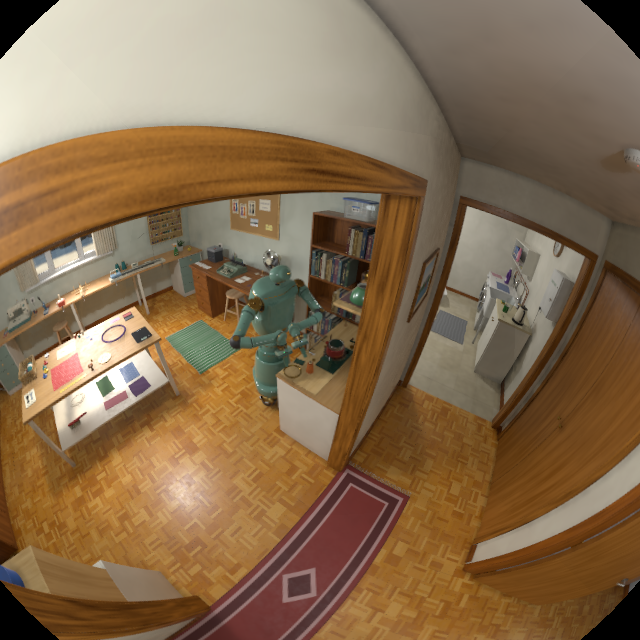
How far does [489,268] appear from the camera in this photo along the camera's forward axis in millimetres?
4493

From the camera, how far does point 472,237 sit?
446.0 cm

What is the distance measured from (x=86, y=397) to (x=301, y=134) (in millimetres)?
3102

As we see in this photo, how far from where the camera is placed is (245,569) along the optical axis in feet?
3.448

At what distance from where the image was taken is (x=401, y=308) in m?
1.113

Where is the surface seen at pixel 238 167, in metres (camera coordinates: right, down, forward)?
(-0.073, -0.136, 0.185)

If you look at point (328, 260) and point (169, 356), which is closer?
point (328, 260)

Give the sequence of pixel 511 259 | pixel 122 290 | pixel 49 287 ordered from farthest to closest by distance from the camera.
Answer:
pixel 511 259
pixel 122 290
pixel 49 287

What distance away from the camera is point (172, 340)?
119.65 inches

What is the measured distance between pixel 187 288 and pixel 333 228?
3046 millimetres

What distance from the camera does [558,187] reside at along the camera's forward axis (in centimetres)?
98.1

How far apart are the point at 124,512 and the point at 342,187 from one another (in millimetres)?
2552

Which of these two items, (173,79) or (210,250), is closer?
(173,79)

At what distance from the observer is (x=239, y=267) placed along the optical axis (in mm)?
3052

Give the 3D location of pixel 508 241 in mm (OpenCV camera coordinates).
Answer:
(3959, -1649, 3992)

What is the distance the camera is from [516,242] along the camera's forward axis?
377.3 centimetres

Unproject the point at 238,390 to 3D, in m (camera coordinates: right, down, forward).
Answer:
(-0.876, 0.758, 2.503)

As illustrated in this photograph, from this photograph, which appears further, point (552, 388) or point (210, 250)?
point (210, 250)

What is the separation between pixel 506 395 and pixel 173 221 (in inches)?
231.01

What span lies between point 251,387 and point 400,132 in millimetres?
2591

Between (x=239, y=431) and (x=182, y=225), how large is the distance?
3829mm

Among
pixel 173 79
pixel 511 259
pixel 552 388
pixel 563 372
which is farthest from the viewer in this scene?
pixel 511 259

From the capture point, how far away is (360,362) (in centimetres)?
117.6
